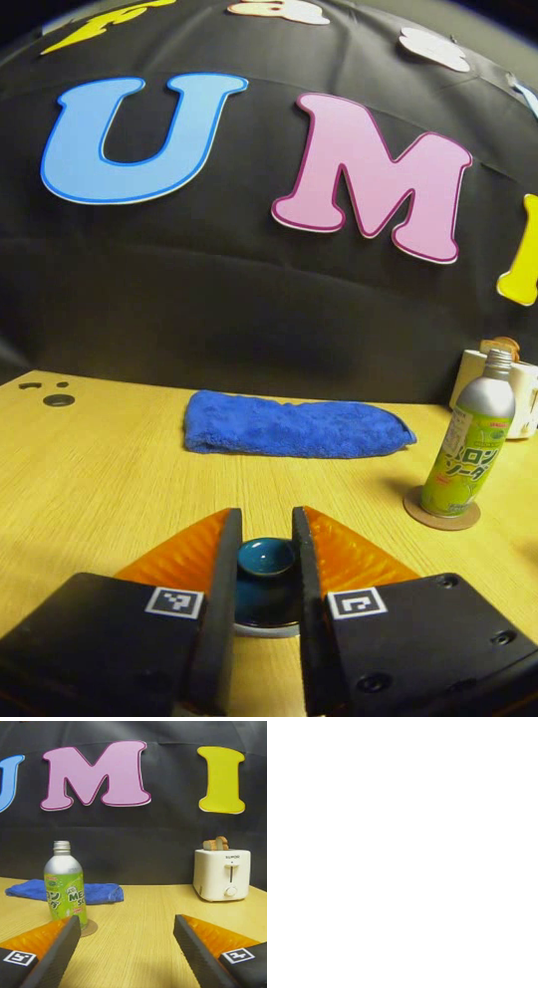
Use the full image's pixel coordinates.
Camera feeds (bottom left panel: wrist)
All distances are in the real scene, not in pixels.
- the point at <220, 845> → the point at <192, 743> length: 39.4 cm.
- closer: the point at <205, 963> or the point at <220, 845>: The point at <205, 963>.
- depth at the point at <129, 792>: 54.8 cm.
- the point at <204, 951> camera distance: 8.8 cm.
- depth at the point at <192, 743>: 50.2 cm.
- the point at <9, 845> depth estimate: 60.2 cm.
